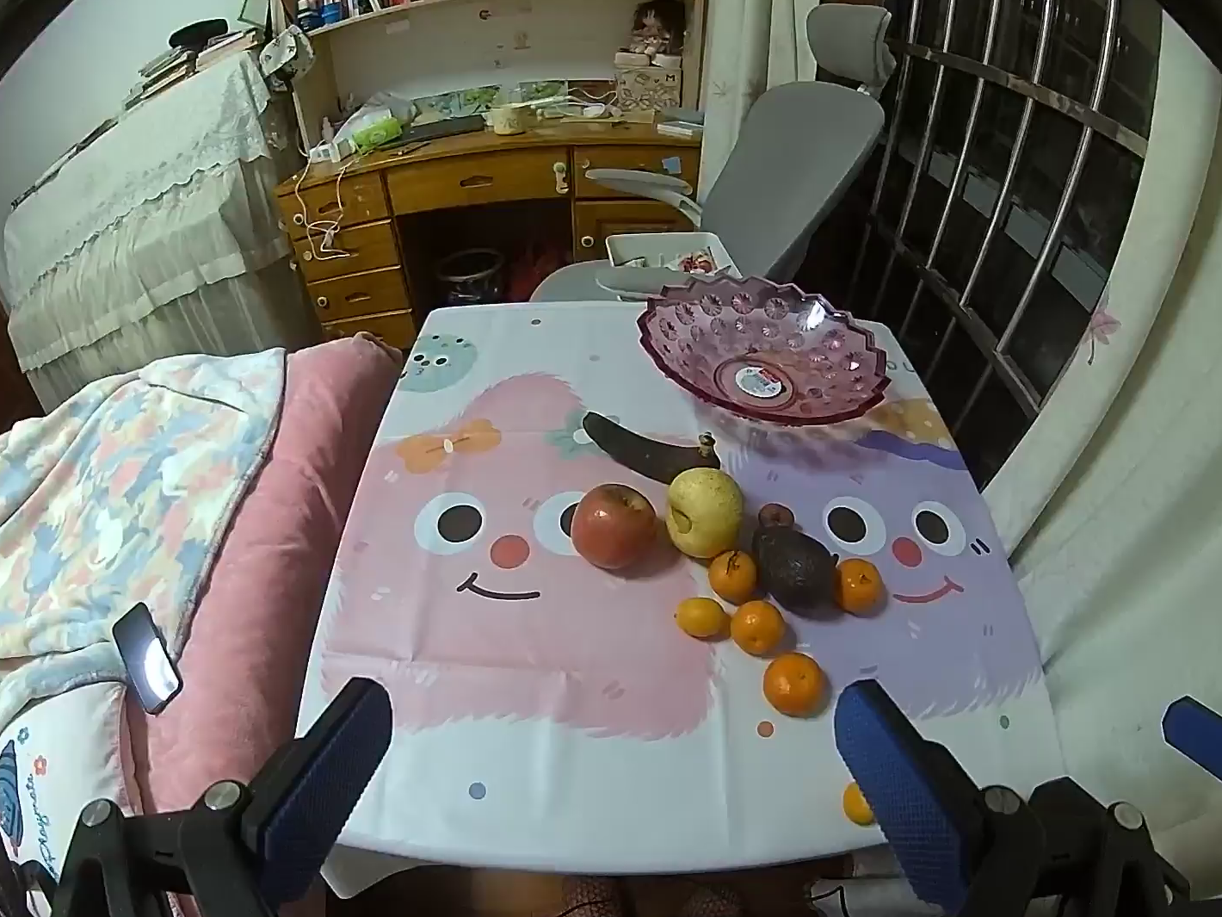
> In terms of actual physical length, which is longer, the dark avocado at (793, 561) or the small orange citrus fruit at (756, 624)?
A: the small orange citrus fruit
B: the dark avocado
B
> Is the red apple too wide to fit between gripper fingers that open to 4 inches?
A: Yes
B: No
B
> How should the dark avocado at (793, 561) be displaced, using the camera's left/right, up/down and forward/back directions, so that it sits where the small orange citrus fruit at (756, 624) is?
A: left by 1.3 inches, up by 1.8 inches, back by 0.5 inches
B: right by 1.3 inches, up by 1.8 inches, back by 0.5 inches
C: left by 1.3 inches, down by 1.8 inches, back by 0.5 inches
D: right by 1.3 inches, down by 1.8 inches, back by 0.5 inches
C
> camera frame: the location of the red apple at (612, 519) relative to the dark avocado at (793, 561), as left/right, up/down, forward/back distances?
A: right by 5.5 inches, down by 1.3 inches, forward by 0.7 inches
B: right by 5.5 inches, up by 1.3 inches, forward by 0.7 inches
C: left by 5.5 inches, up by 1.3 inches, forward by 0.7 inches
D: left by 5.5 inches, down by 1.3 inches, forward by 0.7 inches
C
